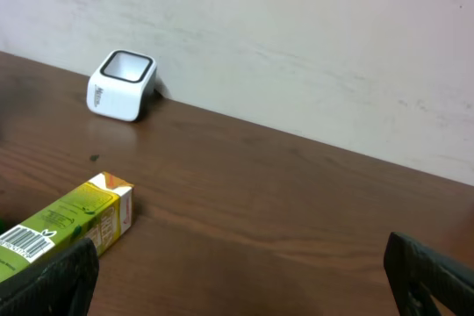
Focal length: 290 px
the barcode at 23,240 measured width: 1.9 centimeters
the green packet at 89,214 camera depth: 23.1 centimeters
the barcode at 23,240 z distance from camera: 19.6 centimeters
